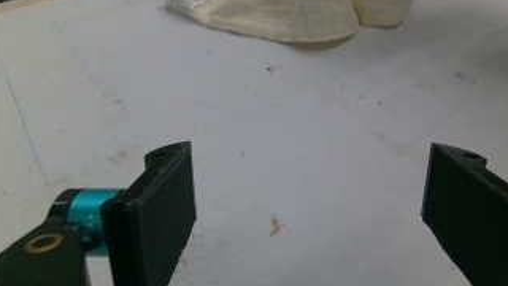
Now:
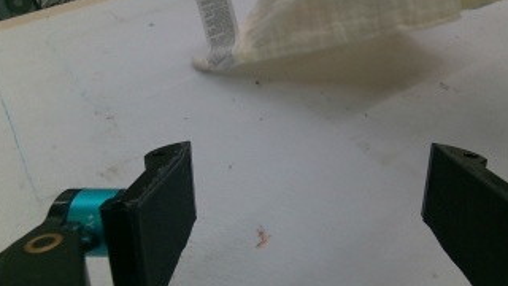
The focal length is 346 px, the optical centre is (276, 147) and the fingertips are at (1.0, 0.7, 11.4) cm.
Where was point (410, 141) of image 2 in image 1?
[425, 131]
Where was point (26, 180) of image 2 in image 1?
[34, 163]
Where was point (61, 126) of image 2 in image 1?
[69, 109]
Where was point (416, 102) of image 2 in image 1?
[432, 92]
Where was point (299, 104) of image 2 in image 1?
[312, 91]
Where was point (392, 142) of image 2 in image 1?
[408, 132]
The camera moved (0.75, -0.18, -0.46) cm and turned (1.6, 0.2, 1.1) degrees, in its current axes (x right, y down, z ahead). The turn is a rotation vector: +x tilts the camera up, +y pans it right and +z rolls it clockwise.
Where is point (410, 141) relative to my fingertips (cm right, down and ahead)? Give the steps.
In image 1: (425, 131)
Lens distortion: small, but the shift is too small to rely on once the turn is undone
Depth by eye ≈ 22.9 cm
Right of the camera = (x - centre x) × depth / focal length = (410 - 276) × 22.9 / 346 = 8.9 cm
Down from the camera = (y - centre y) × depth / focal length = (141 - 147) × 22.9 / 346 = -0.4 cm
Offset = (right, down, depth) - fingertips = (8.9, -0.4, 22.9) - (1.0, 0.7, 11.4) = (7.9, -1.1, 11.5) cm
Between the fingers? no
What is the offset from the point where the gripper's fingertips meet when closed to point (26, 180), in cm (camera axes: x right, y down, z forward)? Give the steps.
In image 1: (34, 163)
Lens distortion: small
Corrected for the turn = (34, 163) rotated by (-1.6, -0.2, -1.1) degrees = (32, 177)
Shift in x = 32 - 26 = 6 px, too small to triangulate
Depth by eye ≈ 21.4 cm
Right of the camera ≈ -15.7 cm
Down from the camera ≈ 2.0 cm
Offset = (right, down, depth) - fingertips = (-15.7, 2.0, 21.4) - (1.0, 0.7, 11.4) = (-16.7, 1.3, 10.0) cm
Between the fingers? no
